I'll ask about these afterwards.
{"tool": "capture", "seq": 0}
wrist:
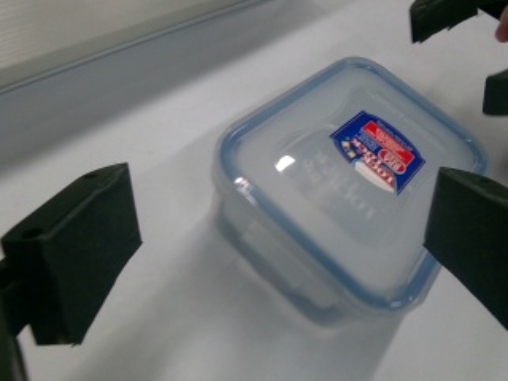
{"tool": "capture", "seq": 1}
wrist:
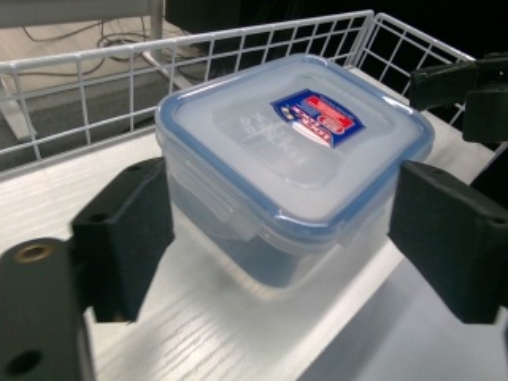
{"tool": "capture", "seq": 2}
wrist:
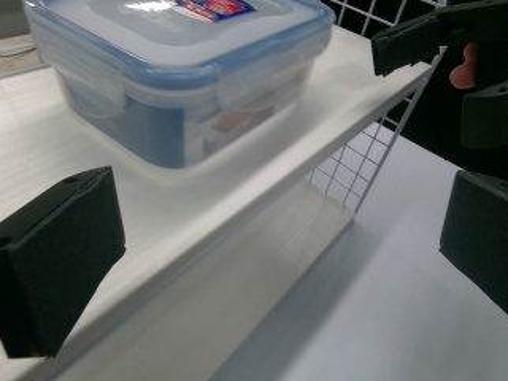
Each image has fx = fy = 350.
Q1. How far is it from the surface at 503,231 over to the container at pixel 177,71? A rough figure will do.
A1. 11cm

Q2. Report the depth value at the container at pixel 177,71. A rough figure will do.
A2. 13cm

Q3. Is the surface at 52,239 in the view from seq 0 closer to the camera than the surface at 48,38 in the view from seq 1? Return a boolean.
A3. true

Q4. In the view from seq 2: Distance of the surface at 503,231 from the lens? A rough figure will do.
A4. 7cm

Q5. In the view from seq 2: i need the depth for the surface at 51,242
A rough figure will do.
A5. 6cm

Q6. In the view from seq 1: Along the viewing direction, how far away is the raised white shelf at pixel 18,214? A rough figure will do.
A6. 19cm

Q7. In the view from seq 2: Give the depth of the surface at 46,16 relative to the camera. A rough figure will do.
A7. 15cm

